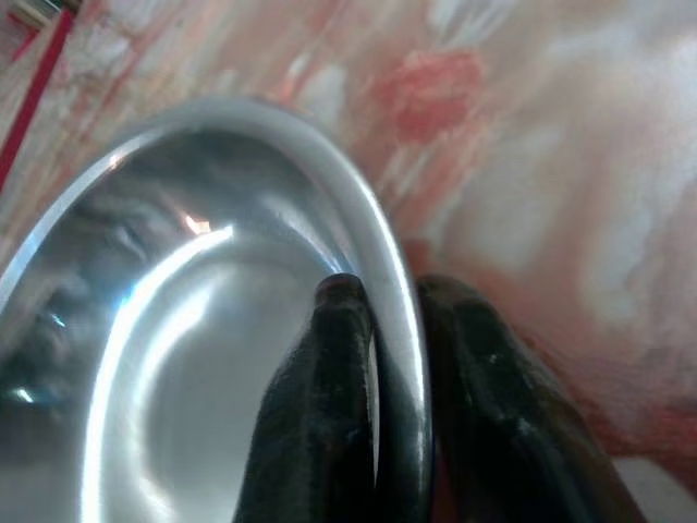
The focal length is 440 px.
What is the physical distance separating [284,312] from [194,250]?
0.155ft

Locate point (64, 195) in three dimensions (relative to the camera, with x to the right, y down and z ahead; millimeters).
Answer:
(-99, -22, 152)

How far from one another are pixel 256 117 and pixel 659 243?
102 mm

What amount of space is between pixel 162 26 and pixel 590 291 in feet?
1.310

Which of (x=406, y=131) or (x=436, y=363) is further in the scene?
(x=406, y=131)

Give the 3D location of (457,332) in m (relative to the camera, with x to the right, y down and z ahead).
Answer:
(0.018, 0.012, 0.073)

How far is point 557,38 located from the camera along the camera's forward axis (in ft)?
0.411

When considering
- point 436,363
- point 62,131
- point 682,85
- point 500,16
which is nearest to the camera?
point 436,363

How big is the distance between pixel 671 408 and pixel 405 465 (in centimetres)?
5.3

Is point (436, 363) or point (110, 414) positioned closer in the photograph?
point (436, 363)

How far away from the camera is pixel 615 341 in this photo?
8.9 centimetres

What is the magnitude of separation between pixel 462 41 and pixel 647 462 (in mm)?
131

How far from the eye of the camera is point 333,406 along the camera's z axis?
61 millimetres

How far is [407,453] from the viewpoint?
2.59 inches

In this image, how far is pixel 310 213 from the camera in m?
0.131

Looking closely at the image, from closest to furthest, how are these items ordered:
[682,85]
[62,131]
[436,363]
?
[436,363]
[682,85]
[62,131]

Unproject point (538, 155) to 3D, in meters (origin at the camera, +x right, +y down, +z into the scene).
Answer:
(0.051, -0.027, 0.116)

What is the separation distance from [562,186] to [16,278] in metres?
0.178

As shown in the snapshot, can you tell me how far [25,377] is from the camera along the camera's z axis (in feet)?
0.507

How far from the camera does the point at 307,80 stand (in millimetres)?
194

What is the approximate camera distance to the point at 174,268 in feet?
0.537

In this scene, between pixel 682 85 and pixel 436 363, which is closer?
pixel 436 363

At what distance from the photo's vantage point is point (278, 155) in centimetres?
12.3
